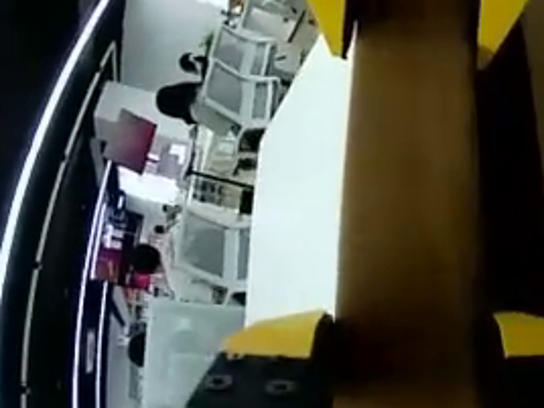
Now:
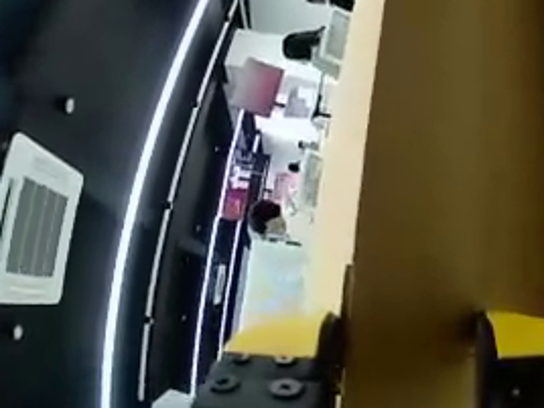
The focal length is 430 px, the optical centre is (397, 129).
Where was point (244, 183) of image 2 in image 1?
[117, 243]
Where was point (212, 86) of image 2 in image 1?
[79, 139]
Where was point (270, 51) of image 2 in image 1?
[144, 104]
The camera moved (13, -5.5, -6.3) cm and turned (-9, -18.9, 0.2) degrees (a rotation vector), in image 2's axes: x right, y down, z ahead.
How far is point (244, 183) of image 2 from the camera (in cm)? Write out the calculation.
In image 1: (117, 243)
Lens distortion: too large to triangulate
Depth ≈ 372.5 cm
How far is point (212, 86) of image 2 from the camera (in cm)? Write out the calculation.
In image 1: (79, 139)
Lens distortion: too large to triangulate
Depth ≈ 504.3 cm
